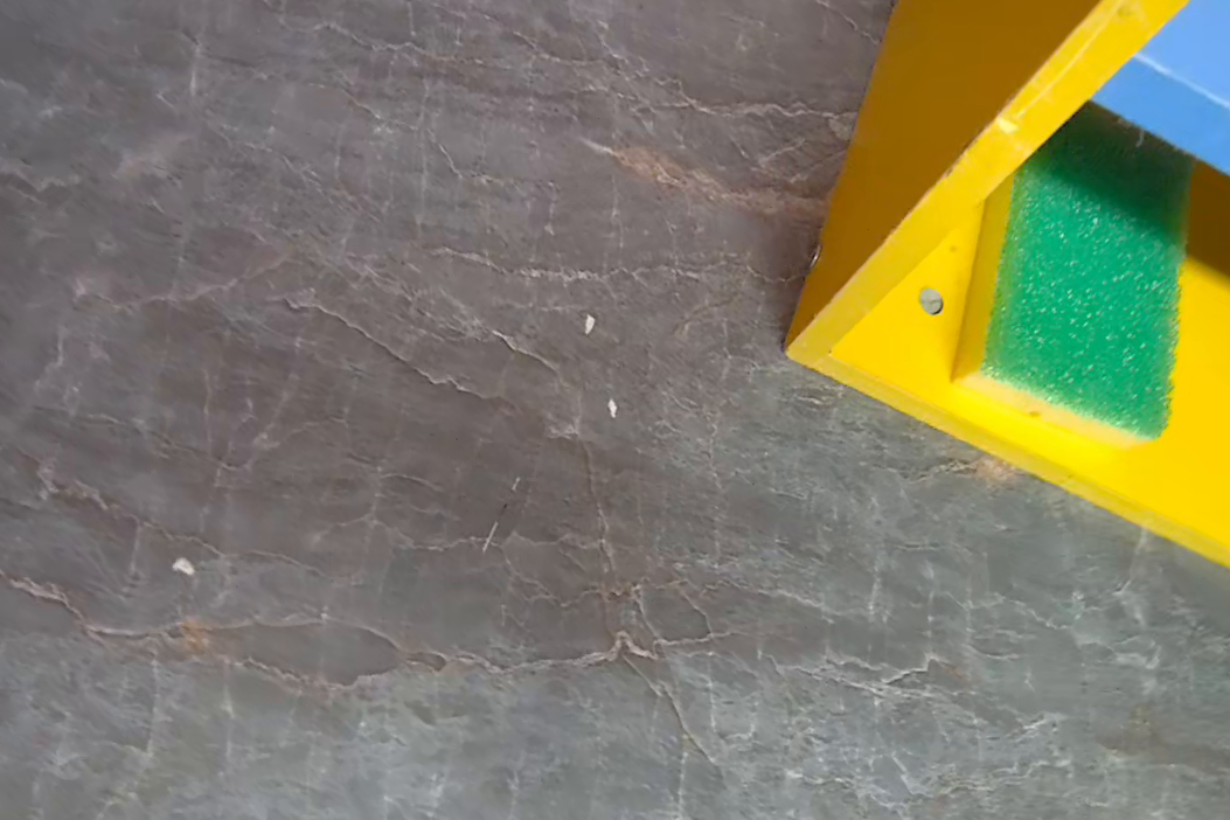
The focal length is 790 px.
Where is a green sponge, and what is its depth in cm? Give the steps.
Location: (1078, 261)
Edges: (976, 255), (1178, 286)
Size in pixels = √((1178 − 976)² + (286 − 255)²) = 204 px
True size ≈ 7.2 cm
Depth = focal length × true size ÷ size in pixels = 790 × 7.2 ÷ 204 = 27.9 cm
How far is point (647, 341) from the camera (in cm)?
27.3
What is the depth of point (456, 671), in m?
0.236
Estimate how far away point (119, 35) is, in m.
0.261
